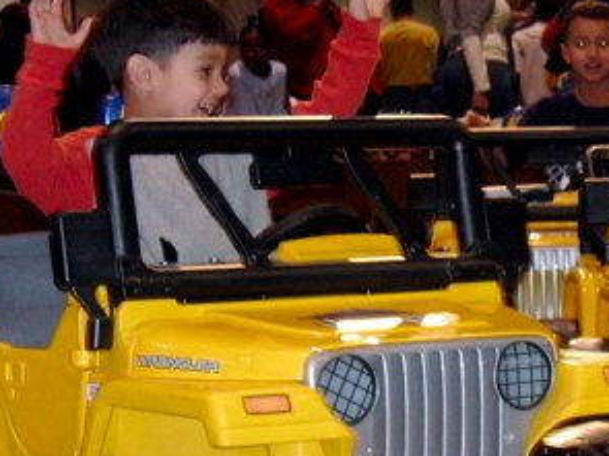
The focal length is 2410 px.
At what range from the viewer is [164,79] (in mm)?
5816

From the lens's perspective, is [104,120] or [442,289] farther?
[104,120]

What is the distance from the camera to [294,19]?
15231 millimetres

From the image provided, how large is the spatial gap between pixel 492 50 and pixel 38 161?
1073cm

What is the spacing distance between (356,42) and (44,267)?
101 cm

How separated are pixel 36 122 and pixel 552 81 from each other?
1030 cm

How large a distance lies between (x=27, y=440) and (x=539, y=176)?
890cm

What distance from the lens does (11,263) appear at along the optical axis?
19.8 feet

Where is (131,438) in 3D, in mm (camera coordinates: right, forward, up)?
(-370, 5163, -450)

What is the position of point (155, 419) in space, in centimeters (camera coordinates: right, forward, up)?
(-32, 516, -41)

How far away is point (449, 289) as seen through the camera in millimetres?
5426

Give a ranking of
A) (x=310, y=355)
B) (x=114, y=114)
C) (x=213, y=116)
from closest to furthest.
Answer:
(x=310, y=355)
(x=213, y=116)
(x=114, y=114)

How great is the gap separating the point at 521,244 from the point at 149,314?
987mm

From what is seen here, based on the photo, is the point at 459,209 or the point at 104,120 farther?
the point at 104,120

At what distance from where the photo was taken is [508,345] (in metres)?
5.02

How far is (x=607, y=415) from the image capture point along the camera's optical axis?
5.49 meters

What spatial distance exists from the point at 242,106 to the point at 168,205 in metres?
9.06

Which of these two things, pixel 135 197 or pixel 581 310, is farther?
pixel 581 310

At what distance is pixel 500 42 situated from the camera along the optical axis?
53.5 ft

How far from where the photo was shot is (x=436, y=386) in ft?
16.2

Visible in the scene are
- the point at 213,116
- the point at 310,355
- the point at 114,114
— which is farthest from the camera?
the point at 114,114

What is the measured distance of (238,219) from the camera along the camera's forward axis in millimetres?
5342

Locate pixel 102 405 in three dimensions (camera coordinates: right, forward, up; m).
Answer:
(-0.42, 5.05, -0.37)
